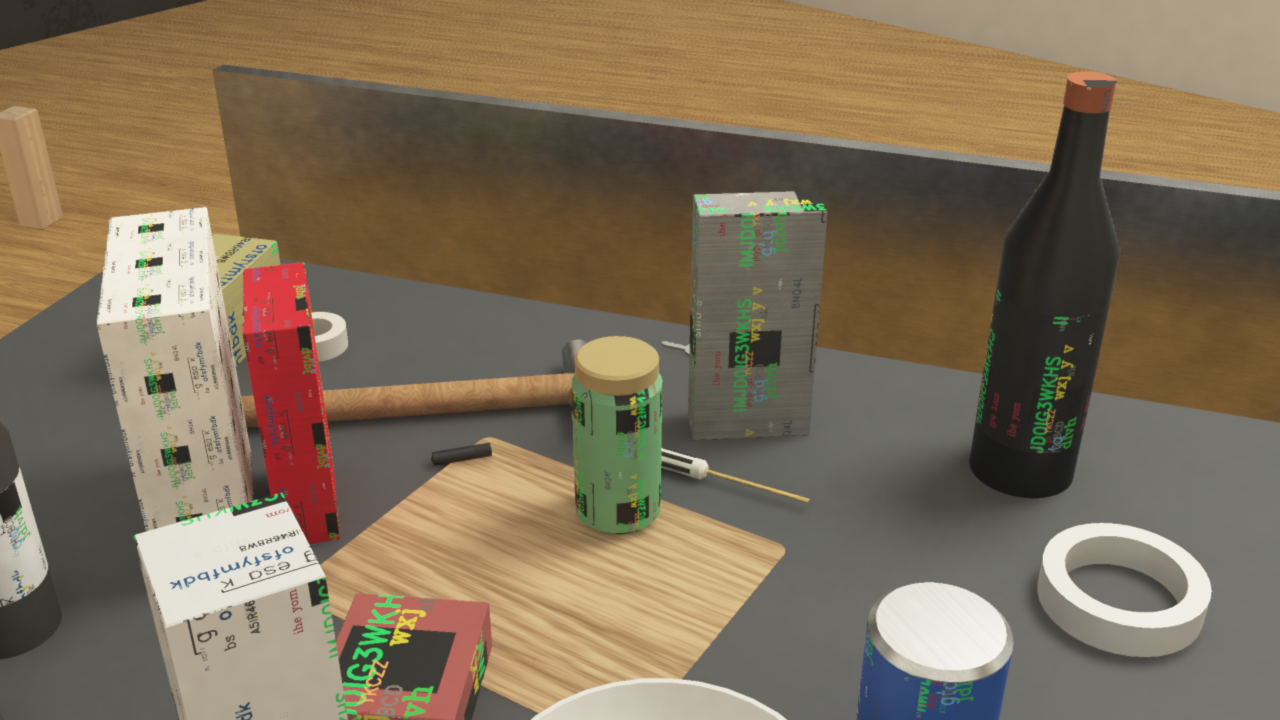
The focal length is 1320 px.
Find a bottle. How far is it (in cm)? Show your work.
Location: (1050, 310)
Endpoints: (1012, 495), (1096, 73)
Size in pixels = √((1096 - 1012)² + (495 - 73)²) = 430 px
Actual size ≈ 30.6 cm
Depth = focal length · actual size / size in pixels = 1320 · 30.6 / 430 = 93.9 cm
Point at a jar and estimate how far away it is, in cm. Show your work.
Location: (617, 434)
Endpoints: (617, 336), (617, 533)
Size in pixels = 533 - 336 = 197 px
Actual size ≈ 13.7 cm
Depth = focal length · actual size / size in pixels = 1320 · 13.7 / 197 = 91.8 cm
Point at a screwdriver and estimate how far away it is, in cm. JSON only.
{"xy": [702, 469], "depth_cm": 96.8}
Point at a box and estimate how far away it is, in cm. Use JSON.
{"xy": [173, 367], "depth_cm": 79.3}
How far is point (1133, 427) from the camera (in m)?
1.038
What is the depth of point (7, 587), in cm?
79.3
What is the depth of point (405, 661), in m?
0.760
